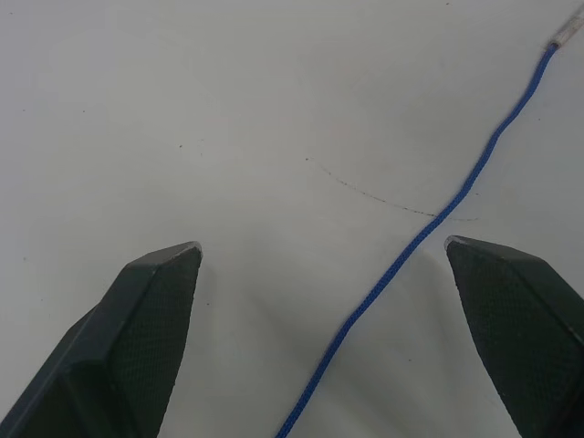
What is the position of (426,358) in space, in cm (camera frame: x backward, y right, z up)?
(-10.7, 4.0, -4.2)

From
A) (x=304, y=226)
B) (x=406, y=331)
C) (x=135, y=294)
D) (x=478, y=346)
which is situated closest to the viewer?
(x=135, y=294)

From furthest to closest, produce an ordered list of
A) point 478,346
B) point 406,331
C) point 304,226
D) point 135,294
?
point 304,226 > point 406,331 > point 478,346 > point 135,294

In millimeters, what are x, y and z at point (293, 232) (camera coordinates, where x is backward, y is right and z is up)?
(-132, 0, -5)

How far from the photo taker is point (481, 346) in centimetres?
8.5

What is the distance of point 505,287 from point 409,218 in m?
0.056

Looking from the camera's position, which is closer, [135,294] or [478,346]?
[135,294]

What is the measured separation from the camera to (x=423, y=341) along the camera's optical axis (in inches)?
4.30

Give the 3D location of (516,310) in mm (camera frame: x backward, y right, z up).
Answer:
(-70, 44, -18)

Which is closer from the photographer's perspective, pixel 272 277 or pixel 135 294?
pixel 135 294

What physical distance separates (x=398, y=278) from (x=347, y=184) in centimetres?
4.0

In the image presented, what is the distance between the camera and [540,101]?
0.452 feet

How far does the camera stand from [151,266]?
7.3 centimetres

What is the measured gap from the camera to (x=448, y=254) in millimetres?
104

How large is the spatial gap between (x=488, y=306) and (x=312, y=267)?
5.8 centimetres

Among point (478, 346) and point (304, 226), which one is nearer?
point (478, 346)

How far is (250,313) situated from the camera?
12.1 centimetres

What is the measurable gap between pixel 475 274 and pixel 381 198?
0.052m

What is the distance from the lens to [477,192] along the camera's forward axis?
128 mm

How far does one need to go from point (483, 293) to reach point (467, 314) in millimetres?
13

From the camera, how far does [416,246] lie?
0.406 ft

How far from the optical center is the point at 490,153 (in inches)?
5.17

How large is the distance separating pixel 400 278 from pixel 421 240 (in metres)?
0.016
